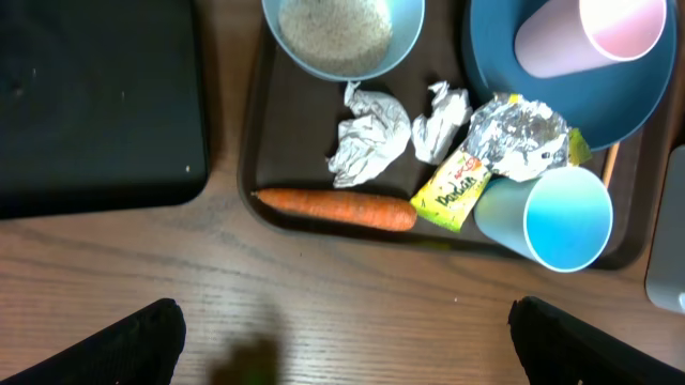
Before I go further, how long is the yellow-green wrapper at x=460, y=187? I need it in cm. 6.7 centimeters
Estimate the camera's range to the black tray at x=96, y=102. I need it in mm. 260 millimeters
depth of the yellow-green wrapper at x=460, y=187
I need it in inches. 11.6 inches
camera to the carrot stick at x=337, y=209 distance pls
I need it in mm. 279 millimeters
